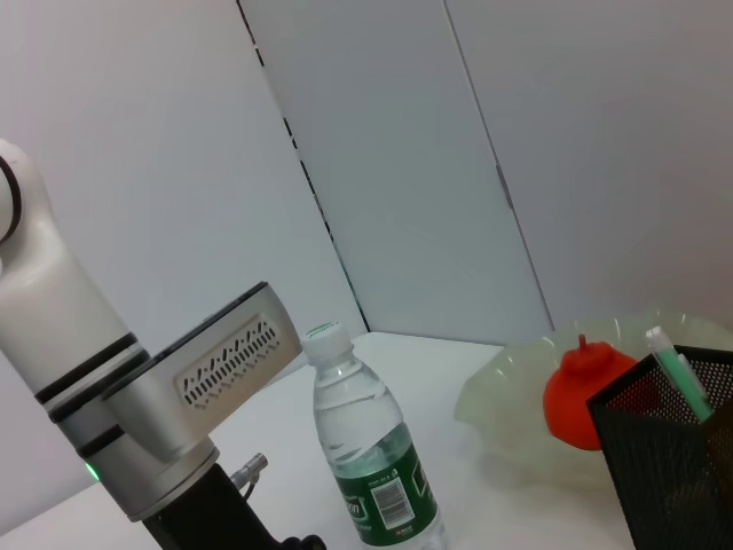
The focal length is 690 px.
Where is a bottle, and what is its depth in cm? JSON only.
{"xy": [370, 465], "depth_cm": 46.1}
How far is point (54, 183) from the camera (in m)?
0.87
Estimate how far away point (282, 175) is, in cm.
101.4
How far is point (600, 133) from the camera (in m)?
0.58
